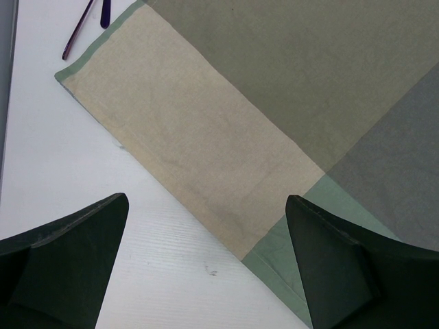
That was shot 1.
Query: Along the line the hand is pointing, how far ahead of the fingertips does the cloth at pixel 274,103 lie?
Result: 196 millimeters
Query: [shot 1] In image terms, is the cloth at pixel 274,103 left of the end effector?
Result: No
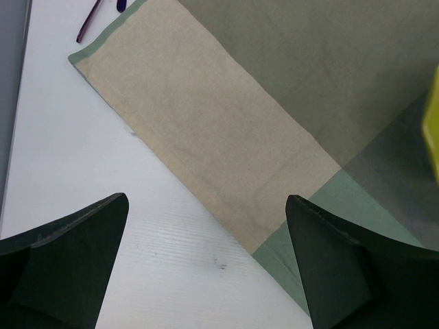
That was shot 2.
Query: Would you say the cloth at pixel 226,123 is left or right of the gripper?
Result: Right
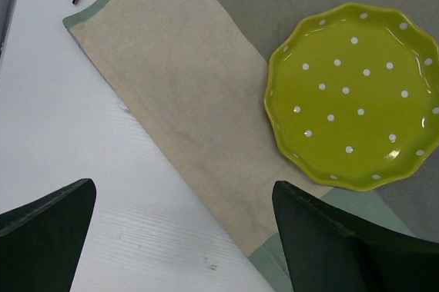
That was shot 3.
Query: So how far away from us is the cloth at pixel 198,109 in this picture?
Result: 332 millimeters
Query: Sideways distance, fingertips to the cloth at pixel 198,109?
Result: 8 millimeters right
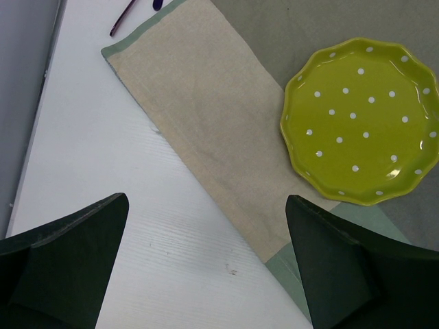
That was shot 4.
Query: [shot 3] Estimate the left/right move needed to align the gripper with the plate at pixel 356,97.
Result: 180 millimeters right
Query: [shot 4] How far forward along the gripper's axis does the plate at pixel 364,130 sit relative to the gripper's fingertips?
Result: 162 millimeters
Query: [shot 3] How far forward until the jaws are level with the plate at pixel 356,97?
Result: 171 millimeters
